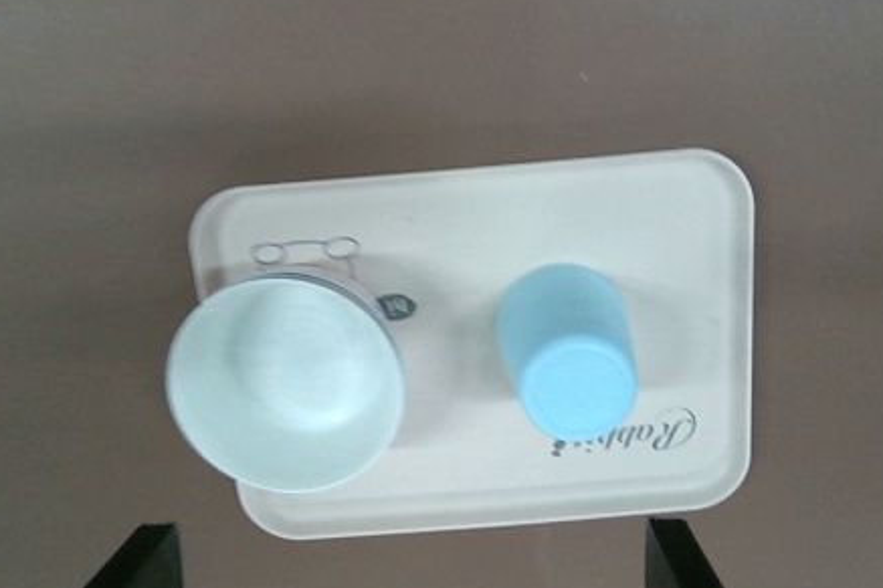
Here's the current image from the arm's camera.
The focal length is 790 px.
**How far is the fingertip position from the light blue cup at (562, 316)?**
It measures 224 millimeters.

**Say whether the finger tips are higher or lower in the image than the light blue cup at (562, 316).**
In the image, the finger tips appear lower than the light blue cup at (562, 316).

